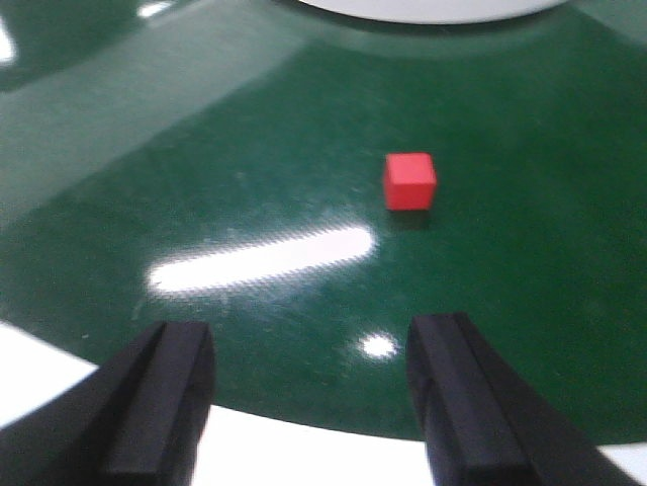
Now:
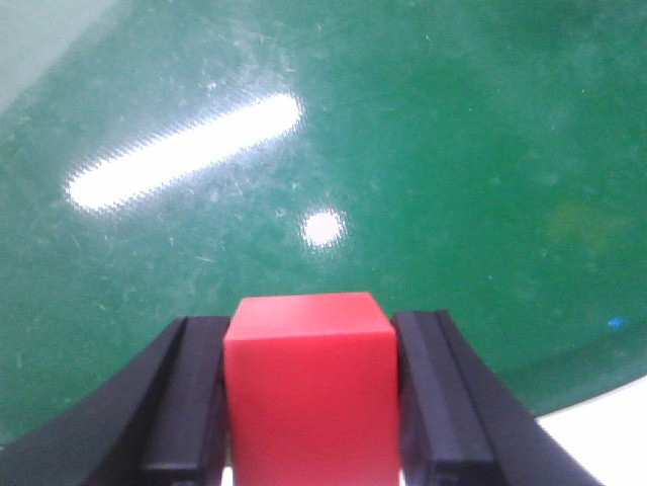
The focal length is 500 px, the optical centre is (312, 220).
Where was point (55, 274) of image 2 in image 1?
[184, 251]
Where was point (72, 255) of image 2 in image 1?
[201, 239]
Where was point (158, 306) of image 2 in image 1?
[268, 293]
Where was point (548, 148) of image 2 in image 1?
out of view
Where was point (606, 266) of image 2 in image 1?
out of view
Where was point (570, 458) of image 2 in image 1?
on the gripper
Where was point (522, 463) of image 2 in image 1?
on the gripper
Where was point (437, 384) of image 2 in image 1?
on the gripper
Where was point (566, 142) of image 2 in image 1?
out of view
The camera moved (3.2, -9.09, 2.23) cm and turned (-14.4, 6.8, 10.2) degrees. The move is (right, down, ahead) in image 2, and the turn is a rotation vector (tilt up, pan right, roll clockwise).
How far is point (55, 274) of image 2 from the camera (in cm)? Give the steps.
Same point in image 1: (184, 251)
Lens distortion: small
Corrected for the turn = (184, 251) rotated by (14.4, -6.8, -10.2) degrees = (113, 153)
Disparity in y = 153 - 274 = -121 px
Pixels from centre = 153 - 220 = -67 px
Depth = (focal length * move down - pixels from centre * move ahead) / disparity = (500 * (-9.09) - (-67) * 2.23) / (-121) = (-4545 - (-149.41)) / (-121) = -4395.59 / (-121) = 36.3 cm
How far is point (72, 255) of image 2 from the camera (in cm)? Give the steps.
Same point in image 1: (201, 239)
Lens distortion: small
Corrected for the turn = (201, 239) rotated by (14.4, -6.8, -10.2) degrees = (128, 137)
Disparity in y = 137 - 255 = -118 px
Pixels from centre = 137 - 220 = -83 px
Depth = (focal length * move down - pixels from centre * move ahead) / disparity = (500 * (-9.09) - (-83) * 2.23) / (-118) = (-4545 - (-185.09)) / (-118) = -4359.91 / (-118) = 36.9 cm
